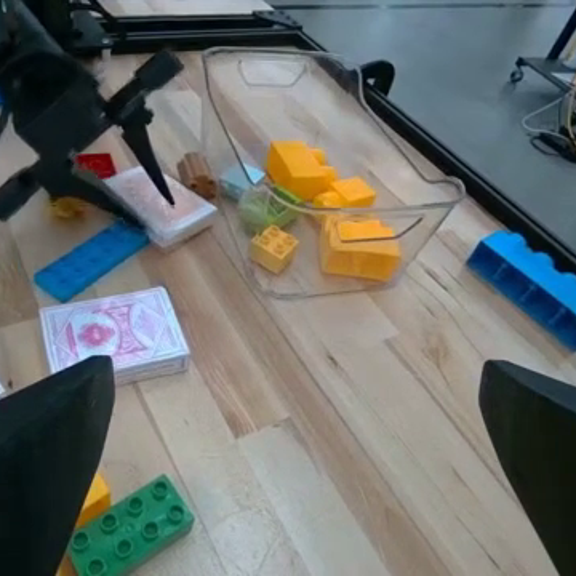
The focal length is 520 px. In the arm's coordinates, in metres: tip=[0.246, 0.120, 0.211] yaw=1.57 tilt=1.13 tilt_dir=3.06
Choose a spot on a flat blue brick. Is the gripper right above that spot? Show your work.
Flat blue brick: at (95, 256)
Where the gripper would land: below the image
Offset right in the image ~ -0.105 m
Offset up in the image ~ 0.251 m
Image right, in the arm's axes = (cos(yaw), sin(yaw)) = (cos(1.57), sin(1.57)) = (0.001, 1.000)
Image up, in the arm's axes = (-sin(yaw), cos(yaw)) = (-1.000, 0.001)
Move = offset right * image right + offset up * image up = -0.105 * (0.001, 1.000) + 0.251 * (-1.000, 0.001) = (-0.251, -0.105) m
Target = tip + move = (0.246, 0.120) + (-0.251, -0.105) = (-0.005, 0.015) m
Length of the move = sqrt((-0.251)**2 + (-0.105)**2) = 0.272 m
Lined up (within 0.02 m)? 0.272 >= 0.02, so no
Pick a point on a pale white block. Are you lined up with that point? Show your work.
Pale white block: at (168, 216)
Where the gripper would land: below the image
Offset right in the image ~ -0.052 m
Offset up in the image ~ 0.303 m
Image right, in the arm's axes = (cos(yaw), sin(yaw)) = (cos(1.57), sin(1.57)) = (0.001, 1.000)
Image up, in the arm's axes = (-sin(yaw), cos(yaw)) = (-1.000, 0.001)
Move = offset right * image right + offset up * image up = -0.052 * (0.001, 1.000) + 0.303 * (-1.000, 0.001) = (-0.303, -0.052) m
Target = tip + move = (0.246, 0.120) + (-0.303, -0.052) = (-0.057, 0.068) m
Length of the move = sqrt((-0.303)**2 + (-0.052)**2) = 0.307 m
Lined up (within 0.02 m)? 0.307 >= 0.02, so no
